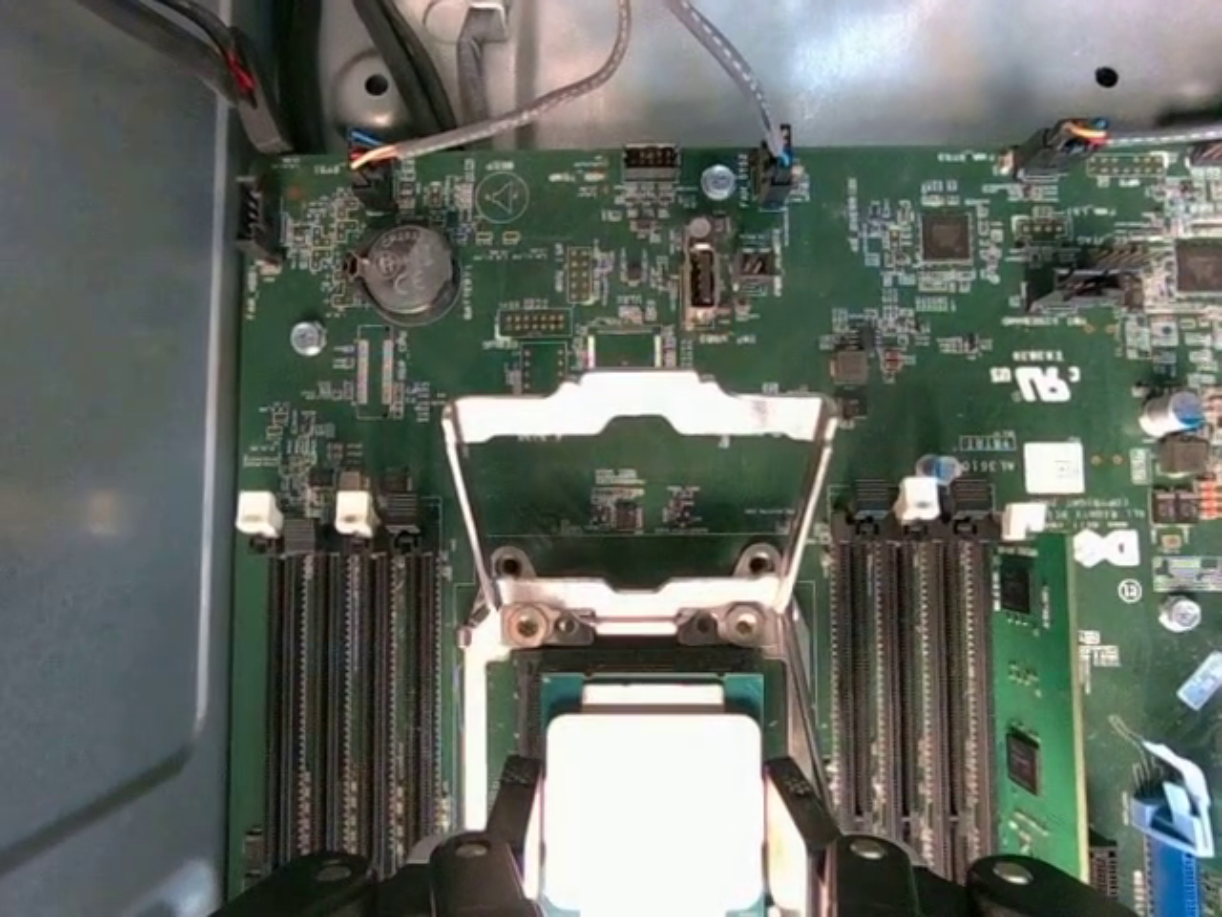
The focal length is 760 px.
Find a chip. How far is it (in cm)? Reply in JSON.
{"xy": [944, 230], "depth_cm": 17.2}
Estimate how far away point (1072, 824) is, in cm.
13.4
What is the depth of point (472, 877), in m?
0.095
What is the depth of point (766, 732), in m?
0.165
